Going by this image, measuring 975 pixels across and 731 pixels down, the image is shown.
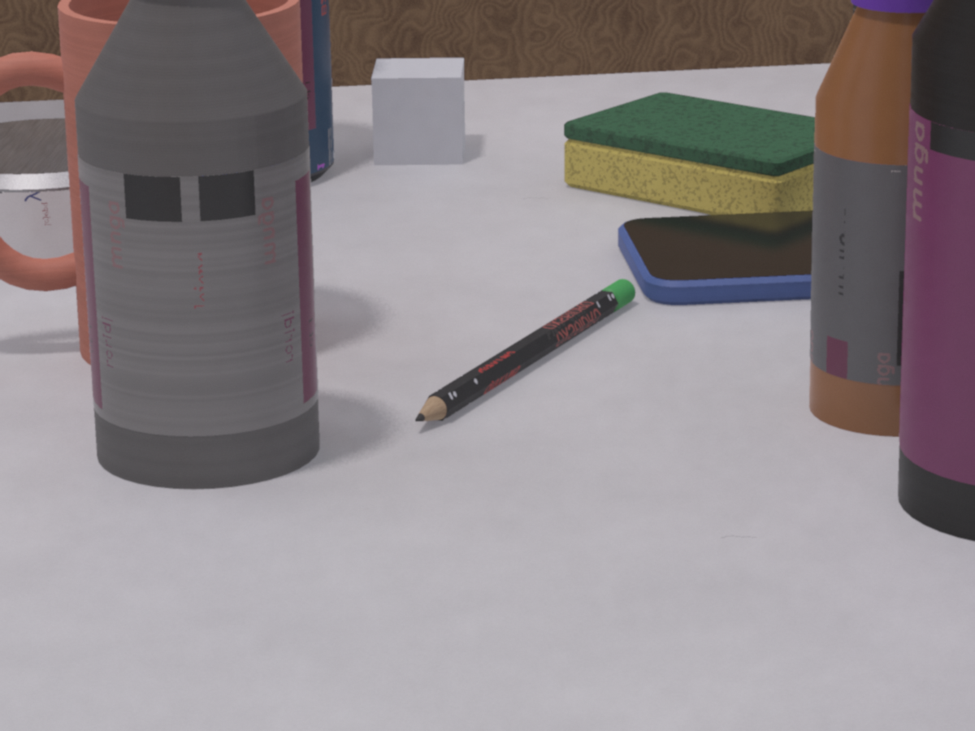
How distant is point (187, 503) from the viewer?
757 millimetres

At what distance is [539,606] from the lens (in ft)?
2.260

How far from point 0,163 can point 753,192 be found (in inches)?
10.07

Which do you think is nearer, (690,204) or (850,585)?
(850,585)

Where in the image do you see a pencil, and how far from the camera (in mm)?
[526, 352], 852 mm

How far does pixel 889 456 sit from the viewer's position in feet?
2.563

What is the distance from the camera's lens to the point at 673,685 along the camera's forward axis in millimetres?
646

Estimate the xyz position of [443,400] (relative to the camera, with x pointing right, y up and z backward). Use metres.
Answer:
(-0.012, -0.010, -0.810)

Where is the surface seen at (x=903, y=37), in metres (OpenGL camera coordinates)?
(0.111, 0.087, -0.769)

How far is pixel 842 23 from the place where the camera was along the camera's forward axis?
4.976ft

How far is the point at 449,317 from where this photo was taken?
90.5cm

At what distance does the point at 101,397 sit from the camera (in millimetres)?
774

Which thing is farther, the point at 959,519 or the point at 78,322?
the point at 78,322

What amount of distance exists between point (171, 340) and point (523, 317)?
0.178 meters

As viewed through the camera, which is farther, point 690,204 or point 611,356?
point 690,204

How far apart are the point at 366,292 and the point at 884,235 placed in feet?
0.694

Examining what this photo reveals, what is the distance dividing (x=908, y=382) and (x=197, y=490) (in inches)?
7.42

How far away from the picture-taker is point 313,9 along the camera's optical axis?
1039 millimetres
